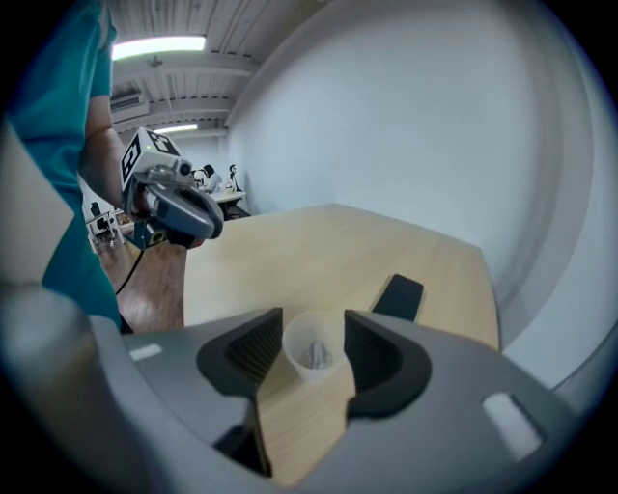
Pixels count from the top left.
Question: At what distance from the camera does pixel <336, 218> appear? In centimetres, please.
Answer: Approximately 74.1 centimeters.

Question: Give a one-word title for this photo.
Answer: Gripping

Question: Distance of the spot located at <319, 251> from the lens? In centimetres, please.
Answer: The camera is 43.7 centimeters from the spot located at <319, 251>.

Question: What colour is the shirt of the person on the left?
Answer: Teal blue

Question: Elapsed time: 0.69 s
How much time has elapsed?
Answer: 0.69 s

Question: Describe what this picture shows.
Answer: A gripper's black fingers are around a small translucent cup on a light wooden table, with a black object nearby and a person on the left holding another gripper-like device.

